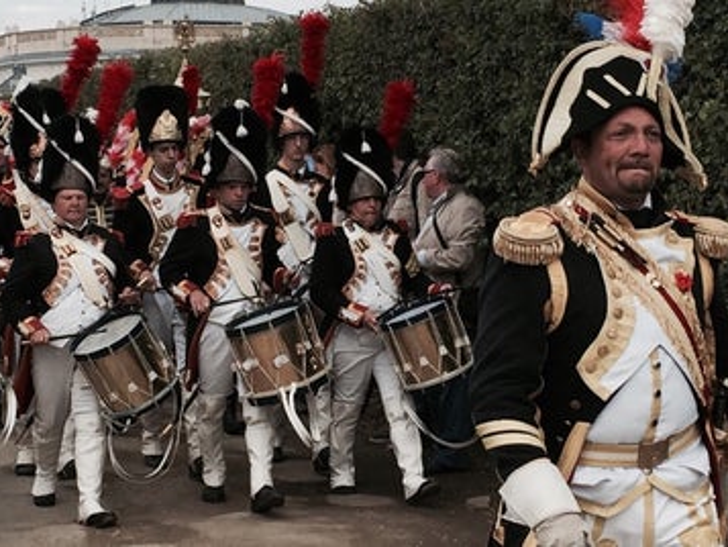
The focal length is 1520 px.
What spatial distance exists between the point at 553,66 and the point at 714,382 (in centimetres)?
471

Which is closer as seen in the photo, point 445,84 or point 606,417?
point 606,417

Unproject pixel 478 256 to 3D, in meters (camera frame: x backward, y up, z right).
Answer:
(-9.46, 0.11, 0.71)

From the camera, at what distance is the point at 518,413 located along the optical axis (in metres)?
3.49

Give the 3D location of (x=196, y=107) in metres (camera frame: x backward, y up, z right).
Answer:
(-13.83, 1.50, -1.51)

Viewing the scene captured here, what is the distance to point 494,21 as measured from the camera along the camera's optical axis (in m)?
9.25

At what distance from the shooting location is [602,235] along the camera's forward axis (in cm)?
371

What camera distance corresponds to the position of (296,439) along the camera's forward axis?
35.0 feet

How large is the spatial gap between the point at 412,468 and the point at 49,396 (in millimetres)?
2000

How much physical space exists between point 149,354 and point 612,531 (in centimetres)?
456

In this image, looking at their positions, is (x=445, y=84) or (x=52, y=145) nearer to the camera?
(x=52, y=145)

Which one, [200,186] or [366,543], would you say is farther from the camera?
[200,186]

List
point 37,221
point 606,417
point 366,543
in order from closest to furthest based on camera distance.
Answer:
point 606,417 → point 366,543 → point 37,221

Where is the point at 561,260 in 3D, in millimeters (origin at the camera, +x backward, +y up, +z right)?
(-3619, 32, 473)

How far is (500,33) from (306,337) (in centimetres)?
234

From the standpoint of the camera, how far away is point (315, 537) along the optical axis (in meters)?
7.77

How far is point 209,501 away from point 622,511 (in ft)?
17.6

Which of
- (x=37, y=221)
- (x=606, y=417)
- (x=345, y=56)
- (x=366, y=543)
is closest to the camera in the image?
(x=606, y=417)

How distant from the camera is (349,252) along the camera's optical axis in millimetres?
8450

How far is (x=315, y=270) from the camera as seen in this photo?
8396 mm

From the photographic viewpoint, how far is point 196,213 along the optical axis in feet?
29.2

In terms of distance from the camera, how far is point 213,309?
28.7 ft

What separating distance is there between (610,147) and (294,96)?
713cm
